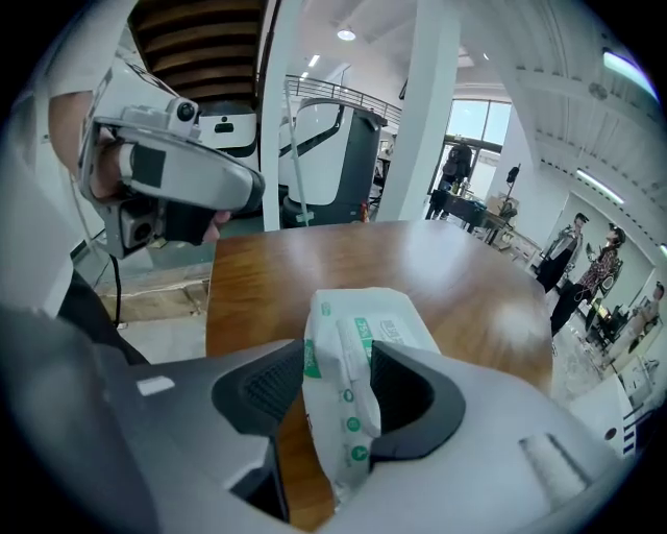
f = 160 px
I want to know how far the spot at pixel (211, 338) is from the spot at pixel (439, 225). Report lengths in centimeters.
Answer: Somewhere around 80.4 cm.
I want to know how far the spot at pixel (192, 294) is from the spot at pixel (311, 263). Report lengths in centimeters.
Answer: Somewhere around 88.4 cm.
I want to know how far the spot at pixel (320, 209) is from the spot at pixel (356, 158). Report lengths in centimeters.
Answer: Somewhere around 50.0 cm.
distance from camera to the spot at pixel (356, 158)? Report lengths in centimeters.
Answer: Somewhere near 108.4 cm.
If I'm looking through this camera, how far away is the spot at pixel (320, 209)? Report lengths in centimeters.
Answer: I'd say 124.2 cm.
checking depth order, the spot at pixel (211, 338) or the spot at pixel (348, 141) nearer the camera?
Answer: The closer one is the spot at pixel (211, 338).
